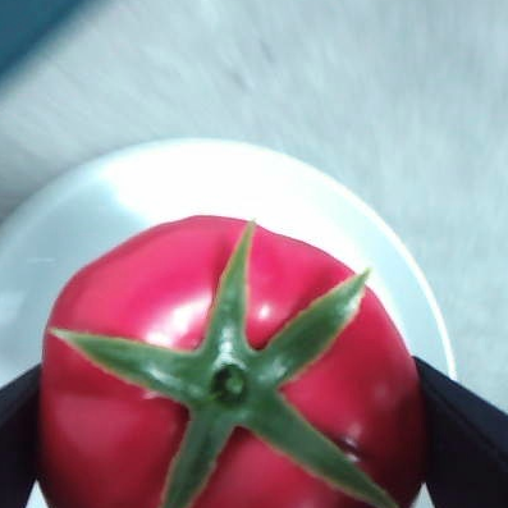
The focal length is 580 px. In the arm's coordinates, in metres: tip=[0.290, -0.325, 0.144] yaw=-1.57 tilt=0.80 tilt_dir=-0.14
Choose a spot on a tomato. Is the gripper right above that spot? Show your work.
Tomato: at (228, 392)
Going straight down, the gripper lands at: (235, 377)
Offset right in the picture ≈ -0.004 m
Offset up in the picture ≈ -0.006 m
Picture right, in the arm's axes = (cos(yaw), sin(yaw)) = (cos(-1.57), sin(-1.57)) = (0.001, -1.000)
Picture up, in the arm's axes = (-sin(yaw), cos(yaw)) = (1.000, 0.001)
Move = offset right × picture right + offset up × picture up = -0.004 × (0.001, -1.000) + (-0.006) × (1.000, 0.001) = (-0.006, 0.004) m
New position = tip + move = (0.290, -0.325) + (-0.006, 0.004) = (0.284, -0.321) m
Length of the move = √((-0.006)² + 0.004²) = 0.007 m
Lined up (within 0.02 m)? 0.007 < 0.02, so yes
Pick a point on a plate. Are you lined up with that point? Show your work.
Plate: at (18, 262)
Going straight down, the gripper lands at: (235, 377)
Offset right in the picture ≈ -0.069 m
Offset up in the picture ≈ 0.059 m
Picture right, in the arm's axes = (cos(yaw), sin(yaw)) = (cos(-1.57), sin(-1.57)) = (0.001, -1.000)
Picture up, in the arm's axes = (-sin(yaw), cos(yaw)) = (1.000, 0.001)
Move = offset right × picture right + offset up × picture up = -0.069 × (0.001, -1.000) + 0.059 × (1.000, 0.001) = (0.059, 0.069) m
New position = tip + move = (0.290, -0.325) + (0.059, 0.069) = (0.349, -0.256) m
Length of the move = √(0.059² + 0.069²) = 0.091 m
Lined up (within 0.02 m)? 0.091 ≥ 0.02, so no
